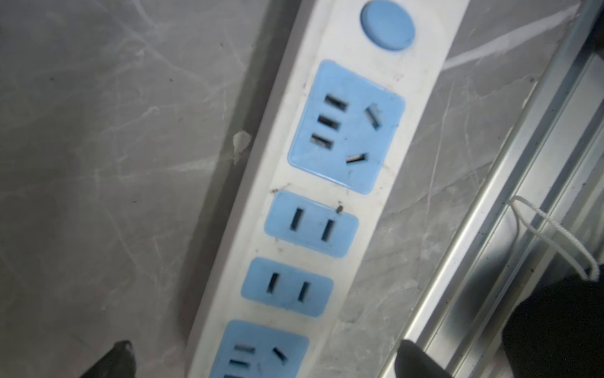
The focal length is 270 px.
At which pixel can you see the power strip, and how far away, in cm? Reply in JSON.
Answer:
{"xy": [312, 188], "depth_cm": 10.0}

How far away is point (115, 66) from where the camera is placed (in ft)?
0.318

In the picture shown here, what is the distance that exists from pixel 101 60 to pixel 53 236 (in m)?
0.068

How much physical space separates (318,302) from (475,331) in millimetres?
124

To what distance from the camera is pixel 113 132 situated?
0.328 feet

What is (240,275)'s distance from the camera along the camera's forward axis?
98 mm

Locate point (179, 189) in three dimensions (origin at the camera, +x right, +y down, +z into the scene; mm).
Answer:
(-53, 0, 111)

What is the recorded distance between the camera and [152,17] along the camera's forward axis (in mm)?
98

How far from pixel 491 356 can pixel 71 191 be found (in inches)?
9.60

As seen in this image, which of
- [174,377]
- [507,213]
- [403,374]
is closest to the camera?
[403,374]

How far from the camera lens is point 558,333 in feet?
0.481

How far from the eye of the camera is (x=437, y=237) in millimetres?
156

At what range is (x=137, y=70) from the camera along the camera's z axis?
0.099 m

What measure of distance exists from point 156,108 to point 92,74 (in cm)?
2.5

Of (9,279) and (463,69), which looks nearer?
(9,279)

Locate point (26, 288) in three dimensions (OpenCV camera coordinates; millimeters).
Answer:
(-114, 39, 98)

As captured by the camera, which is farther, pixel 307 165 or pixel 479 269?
pixel 479 269

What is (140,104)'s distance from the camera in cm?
10.2
